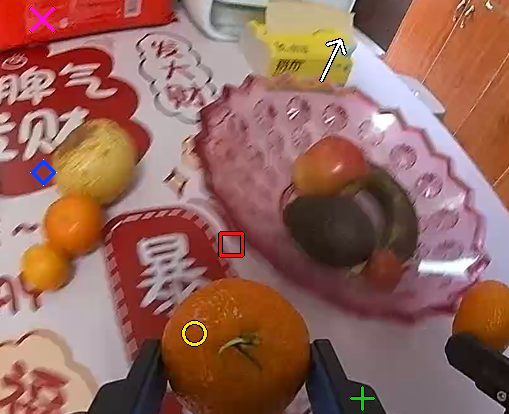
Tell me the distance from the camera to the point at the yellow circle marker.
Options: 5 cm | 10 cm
10 cm
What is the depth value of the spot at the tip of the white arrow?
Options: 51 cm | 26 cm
51 cm
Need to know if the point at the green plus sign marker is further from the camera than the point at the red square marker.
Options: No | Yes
No
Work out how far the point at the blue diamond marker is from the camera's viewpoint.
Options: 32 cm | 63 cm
32 cm
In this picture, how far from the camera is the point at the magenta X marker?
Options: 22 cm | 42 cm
42 cm
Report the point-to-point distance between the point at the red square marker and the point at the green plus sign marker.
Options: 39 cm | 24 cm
24 cm
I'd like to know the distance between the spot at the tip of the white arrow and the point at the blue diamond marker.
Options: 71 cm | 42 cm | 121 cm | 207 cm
42 cm
